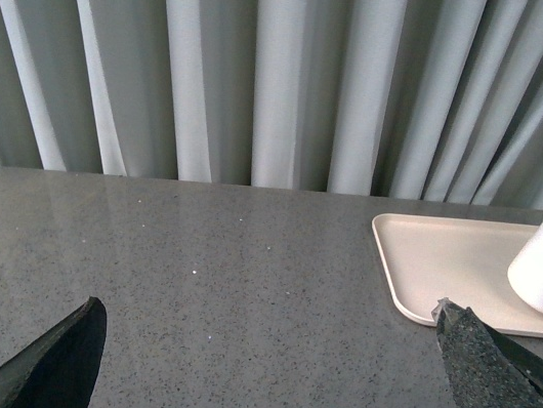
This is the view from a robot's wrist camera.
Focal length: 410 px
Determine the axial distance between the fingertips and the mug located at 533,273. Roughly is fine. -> The mug located at 533,273 is 25 cm ahead.
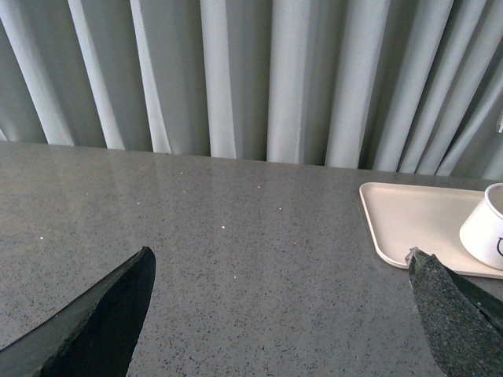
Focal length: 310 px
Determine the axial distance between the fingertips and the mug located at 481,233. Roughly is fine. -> The mug located at 481,233 is 25 cm ahead.
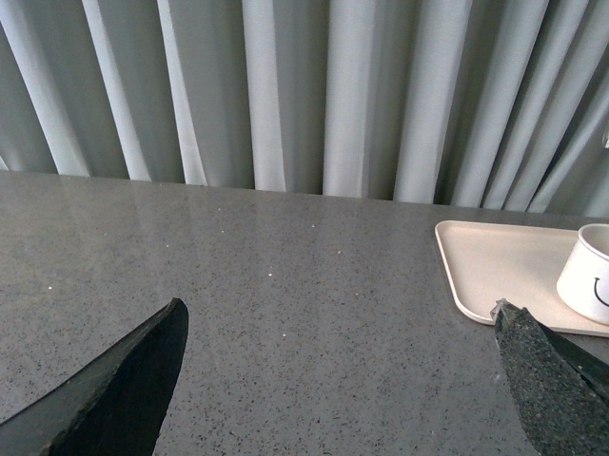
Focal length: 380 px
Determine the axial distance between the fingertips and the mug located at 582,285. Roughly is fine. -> The mug located at 582,285 is 25 cm ahead.
